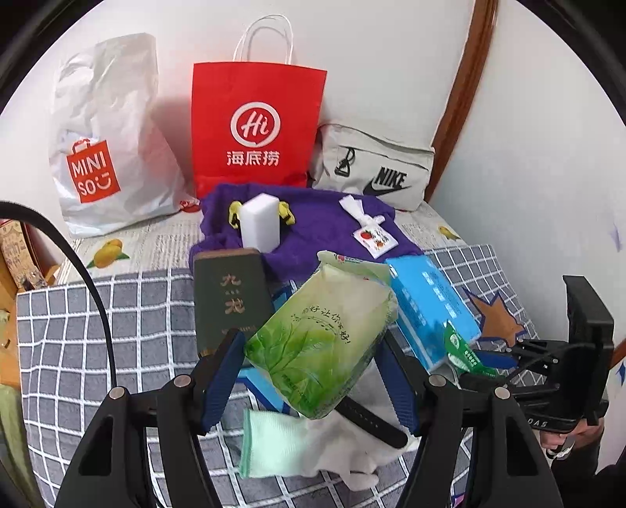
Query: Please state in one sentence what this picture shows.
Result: The picture shows a black gripper holding a green and white package above a collection of bags, cloths and other household items.
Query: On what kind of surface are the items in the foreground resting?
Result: They are resting on a grey cloth with a white grid pattern.
Query: Am I right that the dark green box @ (231, 301) is closer to the camera than the grey Nike pouch @ (376, 168), or not? True or false?
Result: True.
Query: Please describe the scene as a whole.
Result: Assorted items are gathered on patterned cloths against a pale wall, with a white Miniso bag, a red paper bag and a white Nike bag standing at the back. In front of them are a purple cloth, a white block, a dark green book-like item and a blue package. Black gripper jaws hold a green and white plastic package in the foreground.
